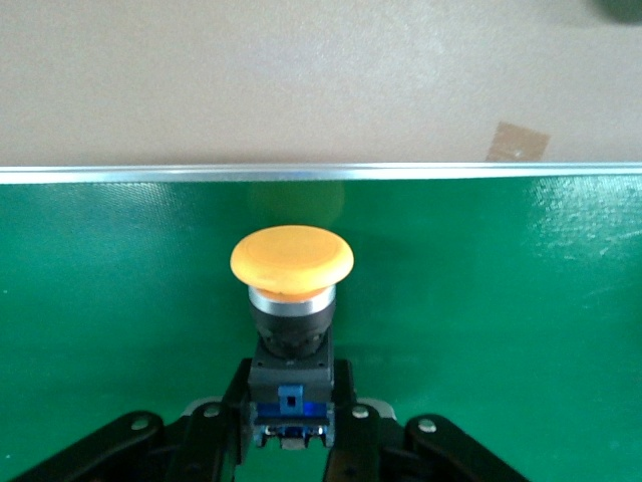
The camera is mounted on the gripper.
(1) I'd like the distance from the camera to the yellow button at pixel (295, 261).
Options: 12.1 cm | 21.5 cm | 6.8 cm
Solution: 12.1 cm
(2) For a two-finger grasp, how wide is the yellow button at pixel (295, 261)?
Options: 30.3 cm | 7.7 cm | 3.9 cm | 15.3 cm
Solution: 3.9 cm
